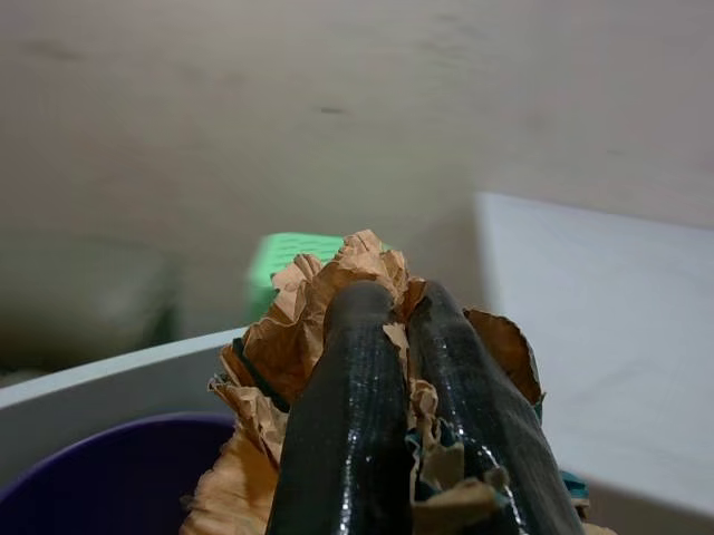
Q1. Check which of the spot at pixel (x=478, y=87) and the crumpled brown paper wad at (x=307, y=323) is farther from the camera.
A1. The more distant is the spot at pixel (x=478, y=87).

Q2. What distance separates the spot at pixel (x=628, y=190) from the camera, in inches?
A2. Roughly 35.0 in.

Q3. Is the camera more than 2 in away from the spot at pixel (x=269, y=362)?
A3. yes

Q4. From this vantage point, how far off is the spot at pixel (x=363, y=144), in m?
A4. The depth is 0.929 m.

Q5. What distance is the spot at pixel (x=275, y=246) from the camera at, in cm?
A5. 82.2 cm or so.

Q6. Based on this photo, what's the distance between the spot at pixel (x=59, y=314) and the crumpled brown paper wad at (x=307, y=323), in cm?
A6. approx 93.0 cm

